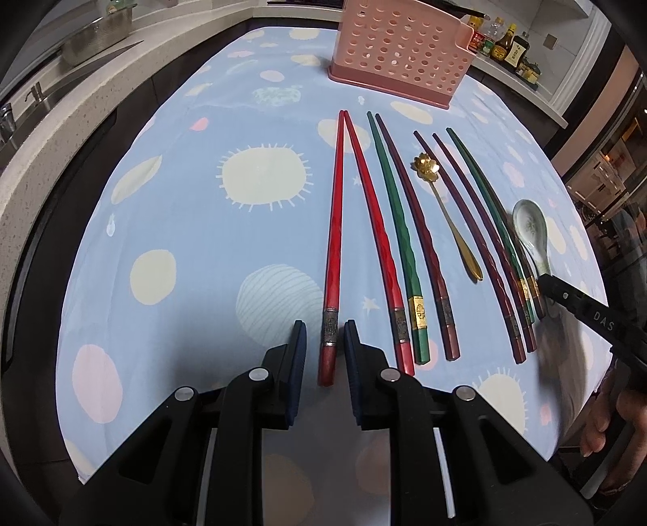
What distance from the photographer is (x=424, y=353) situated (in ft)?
0.411

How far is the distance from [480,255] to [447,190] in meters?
0.064

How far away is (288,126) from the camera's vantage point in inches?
7.64

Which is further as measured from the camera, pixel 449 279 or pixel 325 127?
pixel 325 127

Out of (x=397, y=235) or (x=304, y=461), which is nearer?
(x=304, y=461)

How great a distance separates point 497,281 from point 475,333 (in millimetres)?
50

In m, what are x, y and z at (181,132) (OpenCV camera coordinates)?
(-0.127, -0.116, 0.174)

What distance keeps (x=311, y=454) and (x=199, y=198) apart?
0.167 metres

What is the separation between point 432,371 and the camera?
12.4 centimetres

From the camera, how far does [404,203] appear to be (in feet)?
0.580

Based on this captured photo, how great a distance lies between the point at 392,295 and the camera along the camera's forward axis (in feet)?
0.456

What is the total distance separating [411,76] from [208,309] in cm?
34.4

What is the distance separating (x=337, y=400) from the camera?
111 mm

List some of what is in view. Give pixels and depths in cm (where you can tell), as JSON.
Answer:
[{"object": "blue cloth", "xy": [182, 194], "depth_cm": 14.8}, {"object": "pink rack", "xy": [398, 49]}, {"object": "dark chopstick", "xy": [426, 238], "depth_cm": 16.1}, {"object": "gold spoon", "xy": [467, 255], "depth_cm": 16.3}]

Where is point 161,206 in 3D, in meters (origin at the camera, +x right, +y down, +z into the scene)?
(-0.112, -0.038, 0.142)

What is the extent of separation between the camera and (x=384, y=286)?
14.3 cm

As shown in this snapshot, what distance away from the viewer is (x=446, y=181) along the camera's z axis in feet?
0.644

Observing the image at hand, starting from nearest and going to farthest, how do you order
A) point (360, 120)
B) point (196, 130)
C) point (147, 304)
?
point (147, 304), point (196, 130), point (360, 120)
